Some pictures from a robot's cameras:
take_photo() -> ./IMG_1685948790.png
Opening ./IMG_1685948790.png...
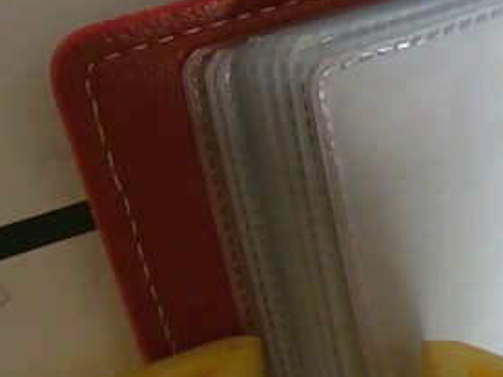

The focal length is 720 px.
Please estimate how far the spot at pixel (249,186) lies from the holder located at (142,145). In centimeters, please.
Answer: 1.3
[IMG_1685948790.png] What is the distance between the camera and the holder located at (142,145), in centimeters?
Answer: 8.2
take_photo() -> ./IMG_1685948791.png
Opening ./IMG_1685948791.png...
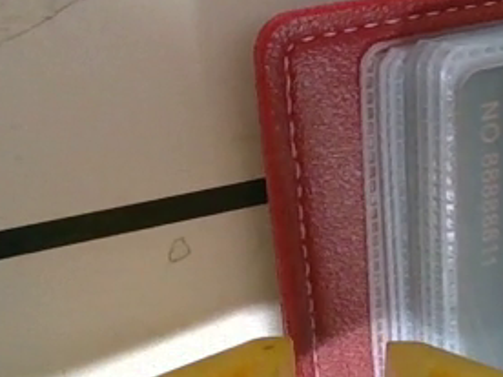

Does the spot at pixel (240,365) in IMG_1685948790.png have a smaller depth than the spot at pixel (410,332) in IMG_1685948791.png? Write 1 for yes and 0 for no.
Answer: 1
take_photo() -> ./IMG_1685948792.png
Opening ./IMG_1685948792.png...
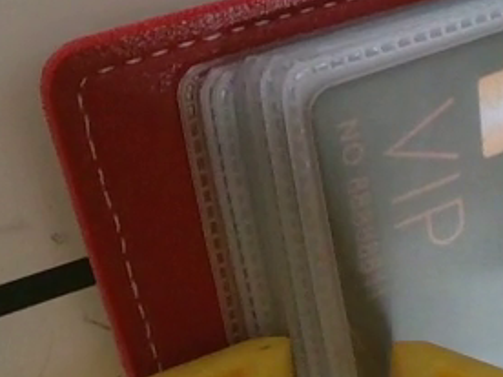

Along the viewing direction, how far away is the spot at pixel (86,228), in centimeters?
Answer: 8.2
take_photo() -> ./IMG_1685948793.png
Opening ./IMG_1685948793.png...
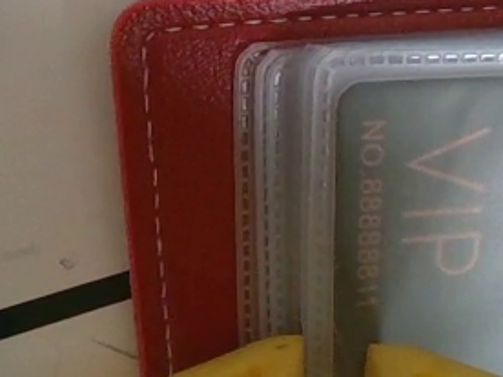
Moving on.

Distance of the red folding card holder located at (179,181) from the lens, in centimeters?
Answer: 8.3
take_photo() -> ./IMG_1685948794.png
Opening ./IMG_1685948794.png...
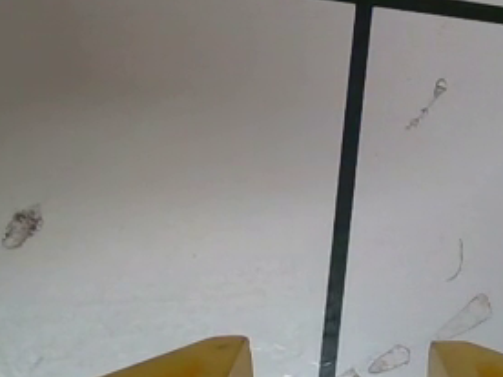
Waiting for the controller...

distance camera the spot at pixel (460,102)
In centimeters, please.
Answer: 15.6
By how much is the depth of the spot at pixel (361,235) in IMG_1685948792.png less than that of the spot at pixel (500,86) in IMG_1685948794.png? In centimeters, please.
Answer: 7.1
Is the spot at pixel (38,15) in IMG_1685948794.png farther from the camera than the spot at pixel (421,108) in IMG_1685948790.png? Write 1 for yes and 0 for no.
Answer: 1
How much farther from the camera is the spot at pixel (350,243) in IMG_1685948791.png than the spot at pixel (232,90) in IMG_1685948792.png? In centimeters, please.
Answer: 2.1
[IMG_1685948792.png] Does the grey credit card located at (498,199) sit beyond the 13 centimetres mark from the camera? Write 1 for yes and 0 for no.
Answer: 0
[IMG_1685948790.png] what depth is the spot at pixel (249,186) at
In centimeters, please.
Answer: 8.6
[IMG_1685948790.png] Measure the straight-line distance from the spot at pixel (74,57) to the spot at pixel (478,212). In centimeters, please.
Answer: 5.1
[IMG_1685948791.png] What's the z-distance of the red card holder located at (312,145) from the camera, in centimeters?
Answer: 9.4
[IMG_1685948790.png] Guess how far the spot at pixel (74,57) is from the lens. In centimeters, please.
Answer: 7.7
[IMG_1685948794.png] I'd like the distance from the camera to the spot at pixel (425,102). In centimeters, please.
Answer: 15.4
